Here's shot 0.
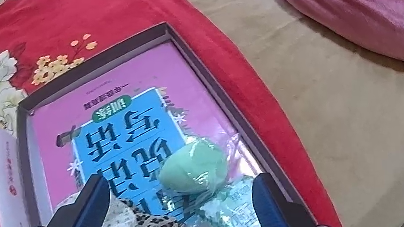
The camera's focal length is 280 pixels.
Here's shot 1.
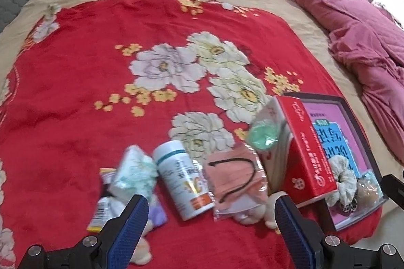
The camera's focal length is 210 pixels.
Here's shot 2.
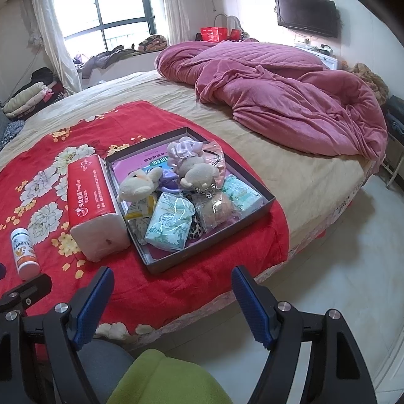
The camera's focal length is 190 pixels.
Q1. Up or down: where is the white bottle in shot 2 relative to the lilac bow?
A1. down

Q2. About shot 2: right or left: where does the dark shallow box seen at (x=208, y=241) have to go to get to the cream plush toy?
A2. left

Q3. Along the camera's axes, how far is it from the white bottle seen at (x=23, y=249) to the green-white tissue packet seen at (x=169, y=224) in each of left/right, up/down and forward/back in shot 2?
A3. right by 27.7 centimetres / up by 5.1 centimetres / back by 1.7 centimetres

